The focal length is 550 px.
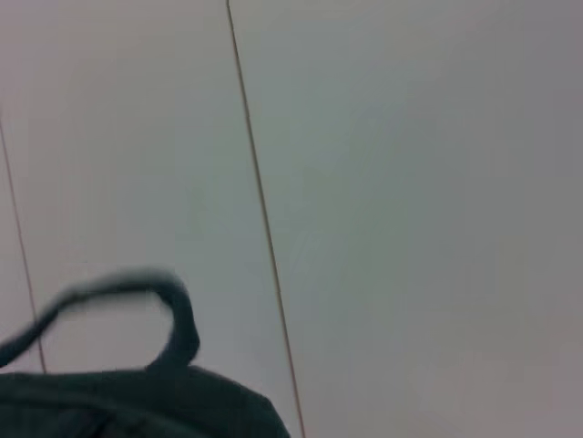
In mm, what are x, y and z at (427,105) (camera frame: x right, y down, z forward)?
(102, -90, 433)

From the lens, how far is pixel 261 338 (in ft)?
1.743

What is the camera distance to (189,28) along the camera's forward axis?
1.766ft

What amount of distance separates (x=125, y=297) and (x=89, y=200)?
0.388 feet

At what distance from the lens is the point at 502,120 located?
0.410 meters

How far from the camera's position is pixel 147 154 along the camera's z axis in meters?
0.579

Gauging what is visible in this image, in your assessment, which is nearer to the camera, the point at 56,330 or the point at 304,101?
the point at 304,101

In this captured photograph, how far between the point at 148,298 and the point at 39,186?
0.209 metres

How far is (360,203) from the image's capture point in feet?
1.536

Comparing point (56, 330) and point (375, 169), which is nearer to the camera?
point (375, 169)

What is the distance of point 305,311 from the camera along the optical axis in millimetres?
505

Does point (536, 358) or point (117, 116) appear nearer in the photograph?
point (536, 358)

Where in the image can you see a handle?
(178,319)

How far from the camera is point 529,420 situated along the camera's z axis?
0.423 meters

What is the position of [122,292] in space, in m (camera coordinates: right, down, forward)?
(-0.195, 0.080, 0.618)

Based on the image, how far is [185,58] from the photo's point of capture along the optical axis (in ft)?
1.784

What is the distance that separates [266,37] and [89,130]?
0.804ft

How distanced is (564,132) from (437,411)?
0.239m
